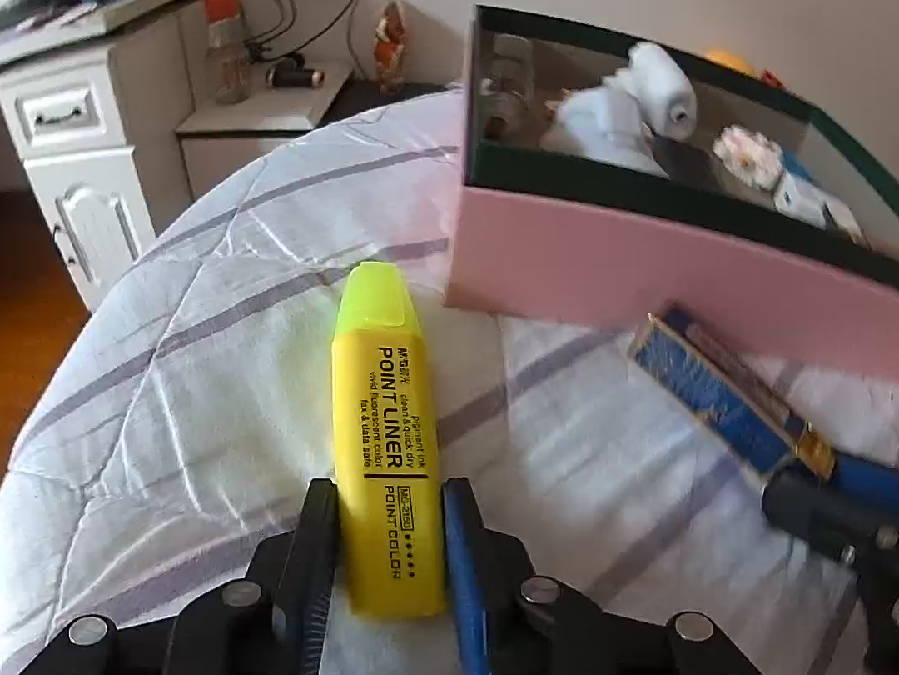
Query: the yellow highlighter seen at (384, 426) how wide
Give it in m. Reply in plain English.
Result: The yellow highlighter seen at (384, 426): about 0.023 m.
Query: Now determine: the green-rimmed shallow box seen at (564, 237) or the yellow highlighter seen at (384, 426), which is farther from the camera? Reply in plain English.
Result: The green-rimmed shallow box sits farther back.
